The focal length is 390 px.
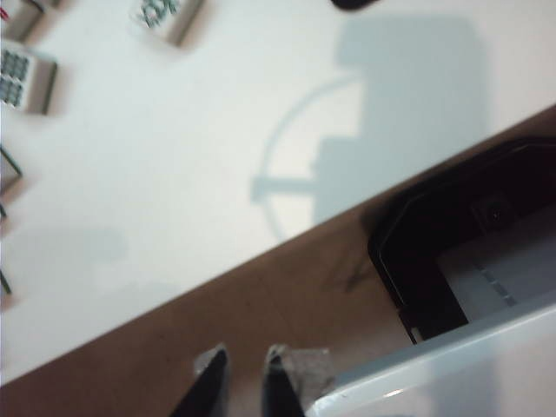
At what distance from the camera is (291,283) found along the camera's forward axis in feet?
2.85

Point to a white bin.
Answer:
[452,364]

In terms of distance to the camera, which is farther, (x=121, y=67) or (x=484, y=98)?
(x=121, y=67)

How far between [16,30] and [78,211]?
0.463ft

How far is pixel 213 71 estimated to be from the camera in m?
0.29

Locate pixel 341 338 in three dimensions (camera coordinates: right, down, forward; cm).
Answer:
(12.5, 28.6, 87.7)

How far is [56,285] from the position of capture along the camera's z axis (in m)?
0.34

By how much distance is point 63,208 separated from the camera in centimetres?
32.2

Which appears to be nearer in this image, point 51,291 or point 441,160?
point 441,160

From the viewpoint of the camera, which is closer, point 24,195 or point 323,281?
point 24,195

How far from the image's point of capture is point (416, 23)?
0.26 meters

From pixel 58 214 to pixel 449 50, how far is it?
319 millimetres

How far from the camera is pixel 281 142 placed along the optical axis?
0.942 ft

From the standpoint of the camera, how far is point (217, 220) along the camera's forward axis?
0.30 m

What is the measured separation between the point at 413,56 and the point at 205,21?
14.7cm

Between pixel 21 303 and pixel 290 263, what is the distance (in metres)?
0.57

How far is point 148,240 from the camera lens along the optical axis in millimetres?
315

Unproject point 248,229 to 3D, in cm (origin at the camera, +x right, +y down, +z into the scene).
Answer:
(-2.8, 1.5, 30.1)
